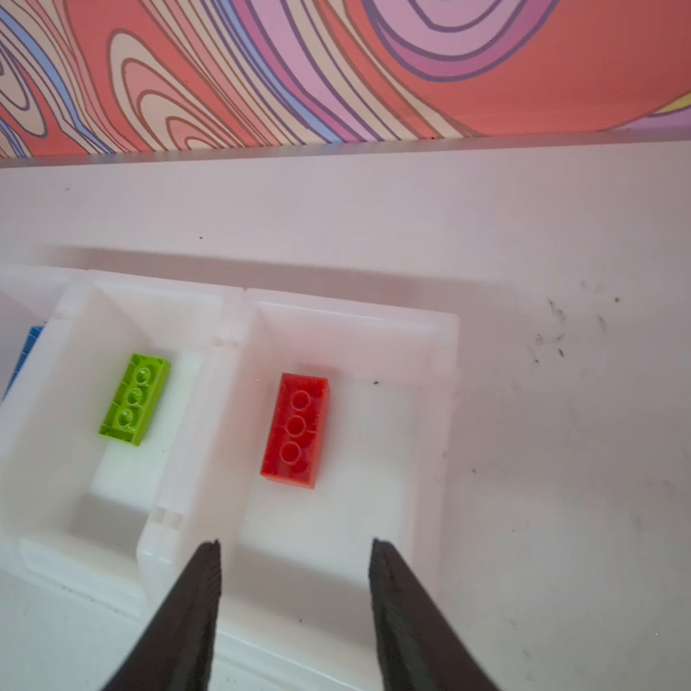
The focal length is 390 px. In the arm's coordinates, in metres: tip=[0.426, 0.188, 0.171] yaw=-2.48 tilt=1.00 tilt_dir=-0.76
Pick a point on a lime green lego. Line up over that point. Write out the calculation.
Lime green lego: pixel (129, 416)
Where the gripper would land: (344, 572)
Gap right in the picture ~ -0.152 m
Gap up in the picture ~ 0.097 m
Picture right, in the arm's axes = (cos(yaw), sin(yaw)) = (cos(-2.48), sin(-2.48)) = (-0.789, -0.614)
Picture up, in the arm's axes = (-sin(yaw), cos(yaw)) = (0.614, -0.789)
Move = gap right * picture right + gap up * picture up = -0.152 * (-0.789, -0.614) + 0.097 * (0.614, -0.789) = (0.179, 0.017) m
Goal = tip + move = (0.426, 0.188) + (0.179, 0.017) = (0.605, 0.205) m
Length of the move = sqrt(0.179**2 + 0.017**2) = 0.180 m
Lined up to begin with (within 0.02 m)? 0.180 >= 0.02, so no
